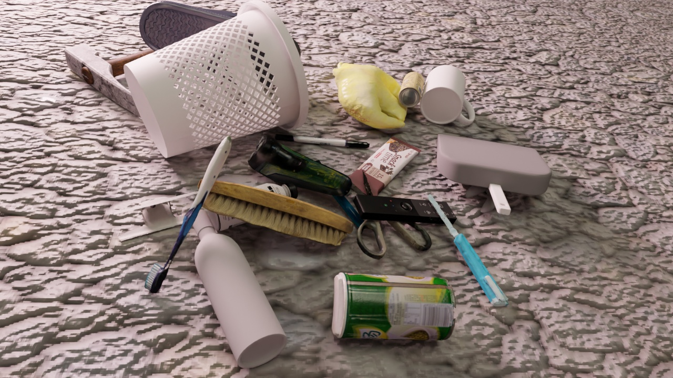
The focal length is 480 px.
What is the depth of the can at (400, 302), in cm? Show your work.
Opposite edges: (333, 304), (454, 308)
Actual size parallel to the image plane: about 12.9 cm
Size in the image = sqrt((454 - 333)^2 + (308 - 304)^2) = 121 px
Distance = focal length * actual size / size in the image = 480 * 12.9 / 121 = 51.2 cm
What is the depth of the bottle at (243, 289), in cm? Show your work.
Opposite edges: (200, 210), (267, 361)
Actual size parallel to the image plane: about 17.8 cm
Size in the image = sqrt((267 - 200)^2 + (361 - 210)^2) = 165 px
Distance = focal length * actual size / size in the image = 480 * 17.8 / 165 = 51.8 cm
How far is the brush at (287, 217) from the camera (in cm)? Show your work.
Opposite edges: (209, 192), (349, 233)
Actual size parallel to the image plane: about 17.3 cm
Size in the image = sqrt((349 - 209)^2 + (233 - 192)^2) = 146 px
Distance = focal length * actual size / size in the image = 480 * 17.3 / 146 = 56.9 cm
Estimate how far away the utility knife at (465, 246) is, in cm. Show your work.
Opposite edges: (428, 194), (503, 306)
Actual size parallel to the image plane: about 17.3 cm
Size in the image = sqrt((503 - 428)^2 + (306 - 194)^2) = 135 px
Distance = focal length * actual size / size in the image = 480 * 17.3 / 135 = 61.5 cm
